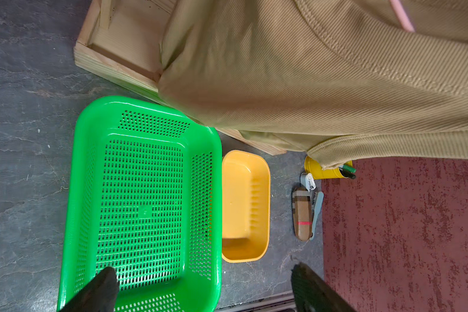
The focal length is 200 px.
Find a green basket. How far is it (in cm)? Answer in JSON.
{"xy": [144, 213], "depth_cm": 42.4}
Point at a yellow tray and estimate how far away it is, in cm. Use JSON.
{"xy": [246, 174], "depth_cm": 58.3}
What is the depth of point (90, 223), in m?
0.364
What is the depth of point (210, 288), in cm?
38.9
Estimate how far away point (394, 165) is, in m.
0.637
